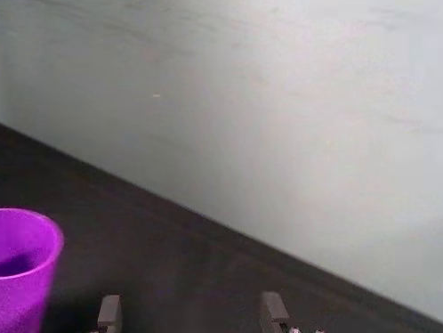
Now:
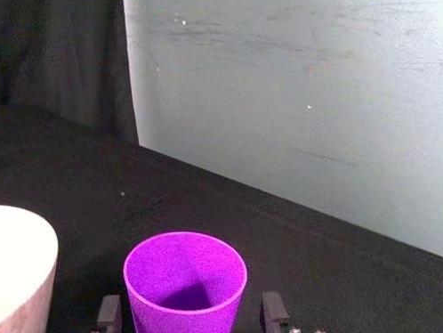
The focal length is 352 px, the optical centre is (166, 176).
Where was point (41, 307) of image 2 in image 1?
out of view
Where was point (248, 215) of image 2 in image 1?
[88, 192]
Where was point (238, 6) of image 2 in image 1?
out of view
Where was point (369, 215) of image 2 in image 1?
[199, 194]
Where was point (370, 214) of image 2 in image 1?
[200, 194]
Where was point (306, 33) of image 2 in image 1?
[158, 27]
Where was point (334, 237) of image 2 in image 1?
[160, 213]
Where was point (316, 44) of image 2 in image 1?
[166, 39]
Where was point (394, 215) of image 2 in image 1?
[217, 196]
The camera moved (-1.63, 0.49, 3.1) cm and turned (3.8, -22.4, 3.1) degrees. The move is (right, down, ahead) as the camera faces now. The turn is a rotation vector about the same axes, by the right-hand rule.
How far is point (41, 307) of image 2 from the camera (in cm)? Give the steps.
In image 1: out of view, so can't triangulate
Depth by eye ≈ 19.1 cm
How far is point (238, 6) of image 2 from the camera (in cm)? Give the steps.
In image 1: out of view, so can't triangulate
Depth by eye ≈ 70.4 cm
